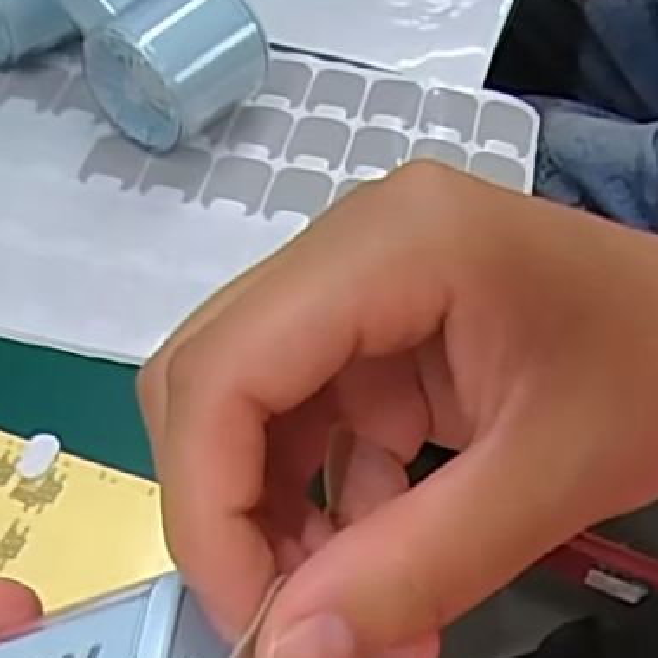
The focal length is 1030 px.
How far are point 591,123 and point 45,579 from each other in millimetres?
566

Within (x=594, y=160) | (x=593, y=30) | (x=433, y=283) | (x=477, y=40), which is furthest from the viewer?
(x=593, y=30)

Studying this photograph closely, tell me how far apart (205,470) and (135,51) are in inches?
11.40

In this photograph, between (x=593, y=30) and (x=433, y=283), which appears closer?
(x=433, y=283)

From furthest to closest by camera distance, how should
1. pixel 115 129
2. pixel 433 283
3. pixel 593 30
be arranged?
pixel 593 30 > pixel 115 129 > pixel 433 283

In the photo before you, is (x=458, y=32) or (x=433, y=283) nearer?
(x=433, y=283)

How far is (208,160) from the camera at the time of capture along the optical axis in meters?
0.439

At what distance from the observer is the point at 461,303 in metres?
0.159

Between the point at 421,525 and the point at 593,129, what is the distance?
2.095 feet

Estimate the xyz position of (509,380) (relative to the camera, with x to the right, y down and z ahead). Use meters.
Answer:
(0.029, 0.008, 0.162)

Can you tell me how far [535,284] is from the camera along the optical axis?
16.1 centimetres

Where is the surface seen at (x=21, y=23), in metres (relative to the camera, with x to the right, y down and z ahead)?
(-0.132, -0.131, 0.443)

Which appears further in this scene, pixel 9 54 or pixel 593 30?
pixel 593 30

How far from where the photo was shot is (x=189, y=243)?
0.405 meters

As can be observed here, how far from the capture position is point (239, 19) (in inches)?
16.65

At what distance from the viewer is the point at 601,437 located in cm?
16.3

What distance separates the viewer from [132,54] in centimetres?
40.8

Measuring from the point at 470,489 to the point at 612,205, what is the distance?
592 mm

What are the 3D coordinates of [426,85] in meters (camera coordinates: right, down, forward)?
(0.045, -0.113, 0.477)

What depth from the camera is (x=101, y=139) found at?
1.483 feet

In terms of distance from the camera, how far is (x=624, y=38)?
0.879m
